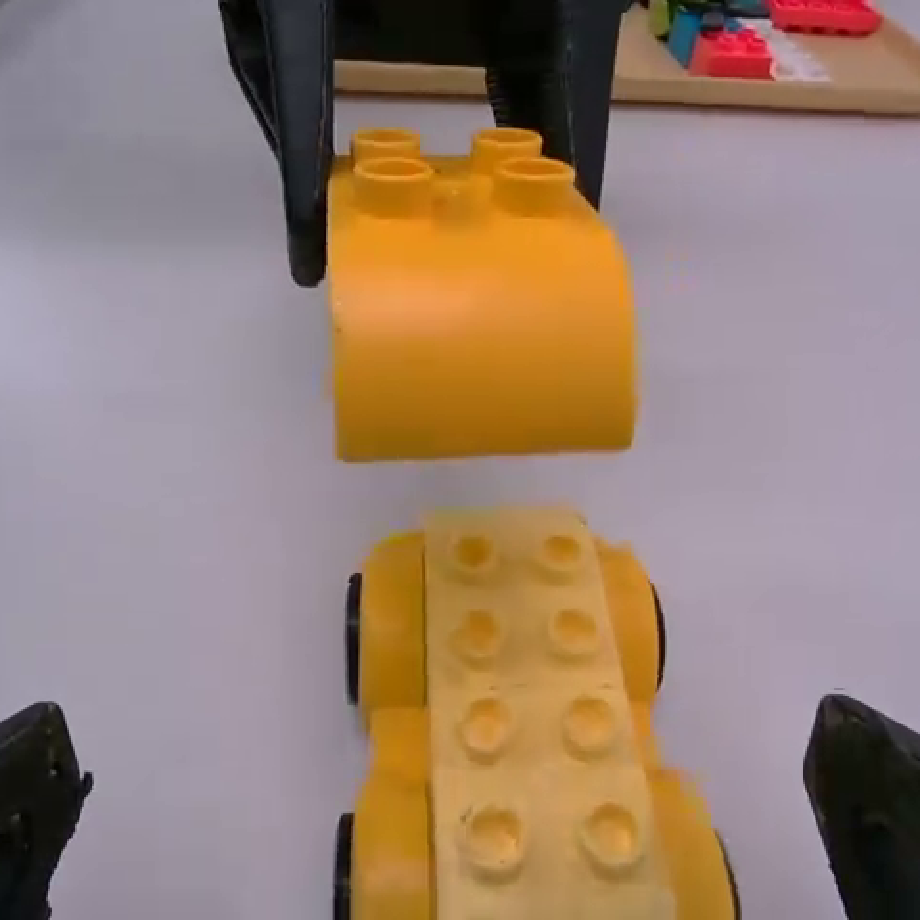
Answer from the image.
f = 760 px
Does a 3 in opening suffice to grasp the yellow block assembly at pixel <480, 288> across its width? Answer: yep
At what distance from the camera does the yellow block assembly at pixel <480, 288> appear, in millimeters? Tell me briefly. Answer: The yellow block assembly at pixel <480, 288> has a depth from the camera of 76 mm.
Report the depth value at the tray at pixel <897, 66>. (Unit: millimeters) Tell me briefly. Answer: From where the picture was taken, the tray at pixel <897, 66> is about 430 mm away.
